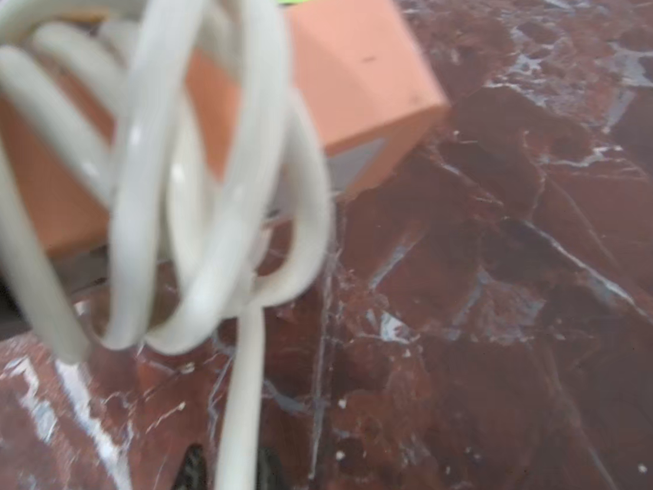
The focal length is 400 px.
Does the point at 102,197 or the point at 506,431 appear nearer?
the point at 102,197

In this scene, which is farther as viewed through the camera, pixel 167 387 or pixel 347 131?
pixel 167 387

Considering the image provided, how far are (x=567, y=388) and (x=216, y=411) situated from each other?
120 mm

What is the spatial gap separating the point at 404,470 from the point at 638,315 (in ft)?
0.328

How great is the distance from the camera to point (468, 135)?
0.692 ft

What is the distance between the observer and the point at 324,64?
8.4cm

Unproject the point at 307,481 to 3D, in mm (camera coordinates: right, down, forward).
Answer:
(-7, 72, 135)

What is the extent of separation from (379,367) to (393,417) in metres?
0.016

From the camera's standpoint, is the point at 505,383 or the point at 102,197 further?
the point at 505,383

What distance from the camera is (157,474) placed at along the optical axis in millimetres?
129

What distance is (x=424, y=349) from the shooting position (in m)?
0.159

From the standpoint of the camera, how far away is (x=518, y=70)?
23.4 centimetres

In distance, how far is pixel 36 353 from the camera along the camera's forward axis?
14.2 centimetres

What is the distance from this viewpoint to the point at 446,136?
8.28 inches

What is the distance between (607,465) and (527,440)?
21mm

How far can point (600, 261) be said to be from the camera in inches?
7.20

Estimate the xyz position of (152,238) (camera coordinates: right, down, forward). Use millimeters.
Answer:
(-27, -1, 58)
